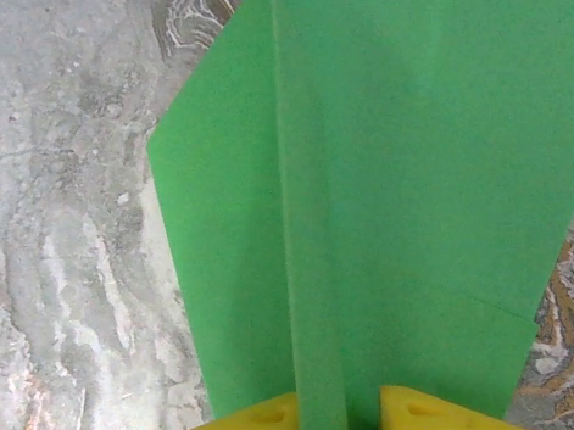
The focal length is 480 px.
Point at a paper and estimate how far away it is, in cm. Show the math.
Location: (439, 122)
Opposite edges: (156, 130), (552, 268)
Span in the image = sqrt((552 - 156)**2 + (268 - 130)**2) = 419 px
True span ~ 9.8 cm
Distance = focal length * true span / span in the image = 480 * 9.8 / 419 = 11.2 cm
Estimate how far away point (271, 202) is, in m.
0.110
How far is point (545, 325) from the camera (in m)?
0.103
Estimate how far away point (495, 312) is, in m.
0.102
